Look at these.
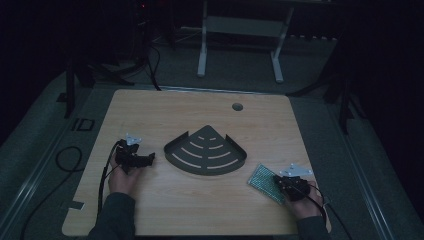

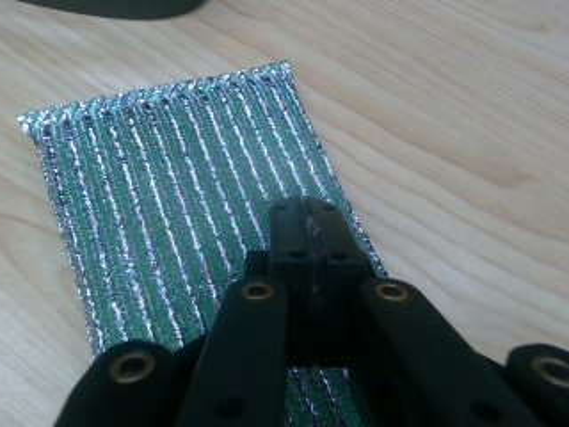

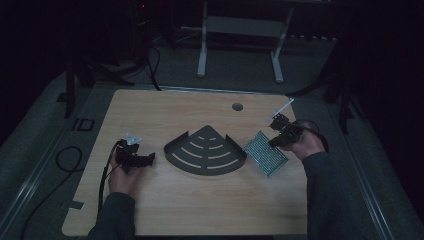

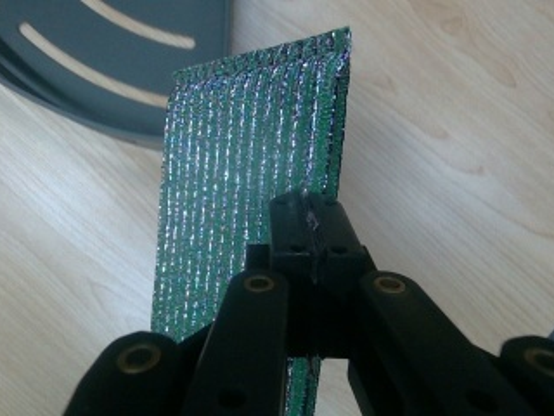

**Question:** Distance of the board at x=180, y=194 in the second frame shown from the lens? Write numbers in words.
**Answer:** Twelve centimetres.

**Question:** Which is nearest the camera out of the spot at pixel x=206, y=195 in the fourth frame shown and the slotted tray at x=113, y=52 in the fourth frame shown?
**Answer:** The spot at pixel x=206, y=195 in the fourth frame shown.

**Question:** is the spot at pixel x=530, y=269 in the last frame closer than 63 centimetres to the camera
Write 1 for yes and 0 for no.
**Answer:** 1

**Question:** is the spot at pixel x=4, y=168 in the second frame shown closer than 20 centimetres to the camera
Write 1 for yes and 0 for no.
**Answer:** 1

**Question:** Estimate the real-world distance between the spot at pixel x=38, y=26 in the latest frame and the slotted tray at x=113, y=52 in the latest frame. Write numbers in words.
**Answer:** Five centimetres.

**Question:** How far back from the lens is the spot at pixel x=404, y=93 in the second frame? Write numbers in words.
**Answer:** Seventeen centimetres.

